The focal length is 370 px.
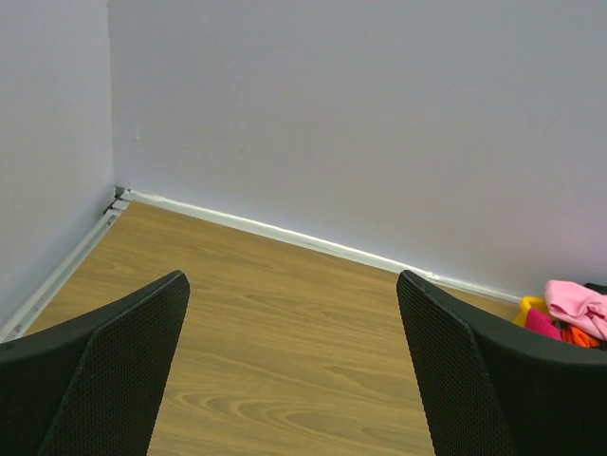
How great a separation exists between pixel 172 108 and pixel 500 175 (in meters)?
0.541

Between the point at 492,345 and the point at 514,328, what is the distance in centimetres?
1.6

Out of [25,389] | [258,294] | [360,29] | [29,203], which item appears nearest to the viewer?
[25,389]

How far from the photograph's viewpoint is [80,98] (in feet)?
1.629

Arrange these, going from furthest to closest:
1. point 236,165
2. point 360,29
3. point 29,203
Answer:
point 236,165
point 360,29
point 29,203

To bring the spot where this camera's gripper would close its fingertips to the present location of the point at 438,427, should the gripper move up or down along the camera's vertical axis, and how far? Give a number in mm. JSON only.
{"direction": "down", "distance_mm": 37}

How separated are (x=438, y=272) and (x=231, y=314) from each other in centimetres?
43.2

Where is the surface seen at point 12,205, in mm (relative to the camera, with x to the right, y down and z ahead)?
(-338, -31, 423)

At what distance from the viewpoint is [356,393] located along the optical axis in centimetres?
47.9

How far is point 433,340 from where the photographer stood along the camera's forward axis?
0.109 meters

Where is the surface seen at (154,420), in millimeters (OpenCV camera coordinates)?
(-49, 60, 119)

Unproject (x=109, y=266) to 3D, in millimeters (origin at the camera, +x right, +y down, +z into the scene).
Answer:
(-277, 48, 521)

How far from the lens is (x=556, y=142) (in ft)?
1.860

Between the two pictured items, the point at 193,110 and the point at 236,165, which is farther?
the point at 236,165

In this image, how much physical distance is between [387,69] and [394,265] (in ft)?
1.171

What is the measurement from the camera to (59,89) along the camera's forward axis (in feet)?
1.467

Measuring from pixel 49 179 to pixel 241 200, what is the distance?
11.56 inches

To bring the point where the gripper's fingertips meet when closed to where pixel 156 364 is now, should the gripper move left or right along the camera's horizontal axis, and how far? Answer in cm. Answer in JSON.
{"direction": "left", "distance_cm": 4.2}

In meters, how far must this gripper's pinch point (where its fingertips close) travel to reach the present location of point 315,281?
0.472

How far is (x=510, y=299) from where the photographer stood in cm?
74.2

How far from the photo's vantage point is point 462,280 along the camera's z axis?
0.747m

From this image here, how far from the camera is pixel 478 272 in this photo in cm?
73.2

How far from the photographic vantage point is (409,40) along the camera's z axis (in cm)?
49.8

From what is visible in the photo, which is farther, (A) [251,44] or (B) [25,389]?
(A) [251,44]

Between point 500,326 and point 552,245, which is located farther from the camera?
point 552,245

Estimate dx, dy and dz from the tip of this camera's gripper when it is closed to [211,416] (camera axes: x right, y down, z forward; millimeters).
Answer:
(-97, 184, 258)

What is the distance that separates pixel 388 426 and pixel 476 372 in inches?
17.12
